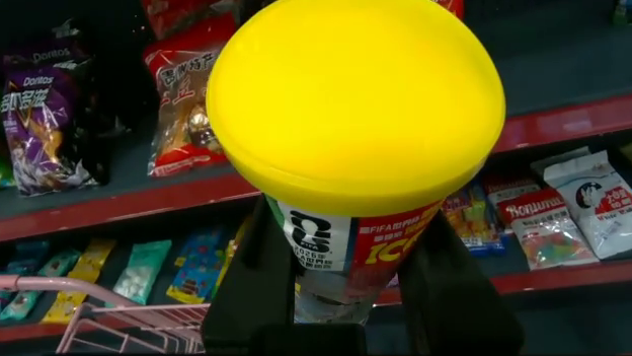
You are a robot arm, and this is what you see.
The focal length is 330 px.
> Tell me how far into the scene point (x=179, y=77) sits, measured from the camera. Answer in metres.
0.560 metres
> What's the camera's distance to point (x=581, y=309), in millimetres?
959 millimetres
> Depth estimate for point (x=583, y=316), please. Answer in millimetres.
947 millimetres
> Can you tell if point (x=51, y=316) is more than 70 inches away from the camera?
nope
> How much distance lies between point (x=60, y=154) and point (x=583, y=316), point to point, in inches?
53.8 inches
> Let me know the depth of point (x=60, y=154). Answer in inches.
22.6 inches
